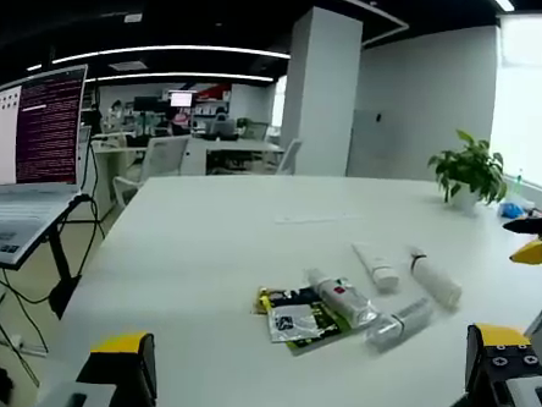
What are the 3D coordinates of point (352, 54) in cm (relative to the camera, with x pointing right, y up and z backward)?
(100.9, 201.4, -292.6)

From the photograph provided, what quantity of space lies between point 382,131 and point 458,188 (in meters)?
2.90

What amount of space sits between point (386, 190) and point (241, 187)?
0.70 metres

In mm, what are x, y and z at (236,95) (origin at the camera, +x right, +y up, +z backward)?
(-945, 2699, -6126)

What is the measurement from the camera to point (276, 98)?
5.92m

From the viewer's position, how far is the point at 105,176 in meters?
2.36

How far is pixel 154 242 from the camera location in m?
0.54

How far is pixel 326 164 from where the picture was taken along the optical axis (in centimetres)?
333.5

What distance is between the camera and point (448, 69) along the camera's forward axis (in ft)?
7.38

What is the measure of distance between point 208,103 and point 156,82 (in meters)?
1.56

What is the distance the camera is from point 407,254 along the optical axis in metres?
0.54

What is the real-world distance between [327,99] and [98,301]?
3263mm

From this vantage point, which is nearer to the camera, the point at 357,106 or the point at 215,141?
the point at 215,141

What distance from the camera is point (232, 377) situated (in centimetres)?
24.3

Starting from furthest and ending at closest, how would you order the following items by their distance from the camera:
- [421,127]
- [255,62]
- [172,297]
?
[255,62] → [421,127] → [172,297]

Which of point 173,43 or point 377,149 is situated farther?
point 173,43

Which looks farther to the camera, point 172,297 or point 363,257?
point 363,257

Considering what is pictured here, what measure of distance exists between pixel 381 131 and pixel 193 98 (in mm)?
4083

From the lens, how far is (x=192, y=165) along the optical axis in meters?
2.47

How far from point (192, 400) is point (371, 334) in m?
0.24

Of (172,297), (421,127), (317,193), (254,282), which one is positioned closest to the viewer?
(172,297)

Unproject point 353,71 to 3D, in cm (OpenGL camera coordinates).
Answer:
(103.9, 178.2, -301.2)

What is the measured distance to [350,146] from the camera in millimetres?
4234
